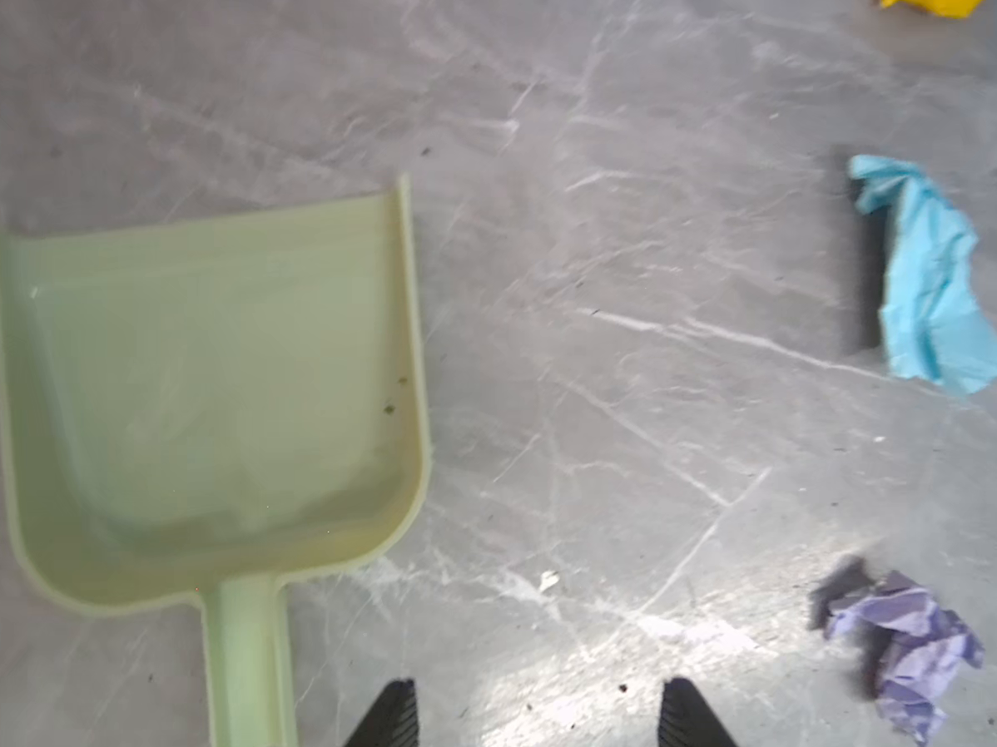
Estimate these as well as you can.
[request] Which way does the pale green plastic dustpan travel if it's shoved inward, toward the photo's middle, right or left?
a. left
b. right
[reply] b
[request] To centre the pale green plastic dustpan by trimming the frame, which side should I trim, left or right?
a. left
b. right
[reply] b
